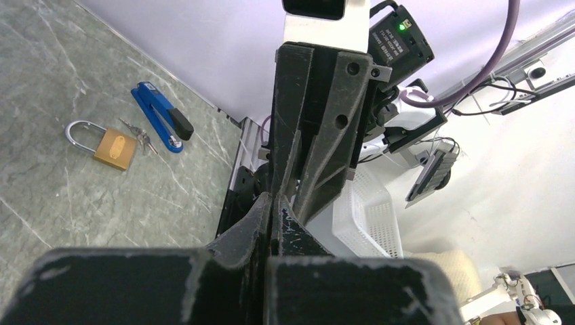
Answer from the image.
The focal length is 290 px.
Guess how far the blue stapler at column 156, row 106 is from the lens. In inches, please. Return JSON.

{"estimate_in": 22.3}

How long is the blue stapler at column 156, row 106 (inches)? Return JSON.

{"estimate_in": 5.5}

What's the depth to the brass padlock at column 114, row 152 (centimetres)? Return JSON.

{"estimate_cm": 47.4}

